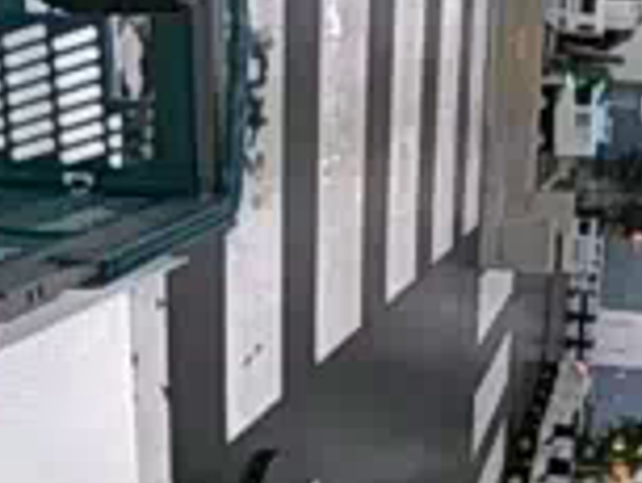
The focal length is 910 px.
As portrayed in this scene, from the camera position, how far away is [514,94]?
6931mm

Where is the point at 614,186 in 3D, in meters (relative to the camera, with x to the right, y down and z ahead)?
(3.781, -0.716, 11.332)

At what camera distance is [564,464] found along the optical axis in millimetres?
9784

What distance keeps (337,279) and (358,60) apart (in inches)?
33.69

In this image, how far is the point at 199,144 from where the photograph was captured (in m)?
0.459

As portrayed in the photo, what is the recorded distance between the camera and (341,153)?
137.54 inches

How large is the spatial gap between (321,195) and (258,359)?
0.701 metres

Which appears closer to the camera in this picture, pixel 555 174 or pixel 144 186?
pixel 144 186

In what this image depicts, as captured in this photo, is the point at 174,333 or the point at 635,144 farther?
the point at 635,144

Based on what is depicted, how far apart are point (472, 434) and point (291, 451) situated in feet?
13.541

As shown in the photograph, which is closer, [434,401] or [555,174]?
[434,401]

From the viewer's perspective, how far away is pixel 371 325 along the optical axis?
13.501 feet

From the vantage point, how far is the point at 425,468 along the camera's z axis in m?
5.551

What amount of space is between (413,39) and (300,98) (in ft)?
4.930

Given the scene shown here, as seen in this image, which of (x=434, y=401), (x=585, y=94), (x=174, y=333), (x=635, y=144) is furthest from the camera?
(x=635, y=144)

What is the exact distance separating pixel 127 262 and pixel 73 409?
296mm

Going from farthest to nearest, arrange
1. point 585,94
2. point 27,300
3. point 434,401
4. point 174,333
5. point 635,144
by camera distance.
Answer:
1. point 635,144
2. point 585,94
3. point 434,401
4. point 174,333
5. point 27,300

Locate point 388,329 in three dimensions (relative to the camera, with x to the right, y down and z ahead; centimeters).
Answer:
(33.2, 42.1, 438.2)

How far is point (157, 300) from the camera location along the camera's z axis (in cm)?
229.2

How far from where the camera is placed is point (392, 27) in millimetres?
4003

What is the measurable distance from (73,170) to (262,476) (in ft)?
8.465

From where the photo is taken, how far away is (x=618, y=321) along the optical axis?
11427 millimetres

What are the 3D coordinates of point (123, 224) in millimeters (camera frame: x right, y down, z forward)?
(-81, -7, 419)
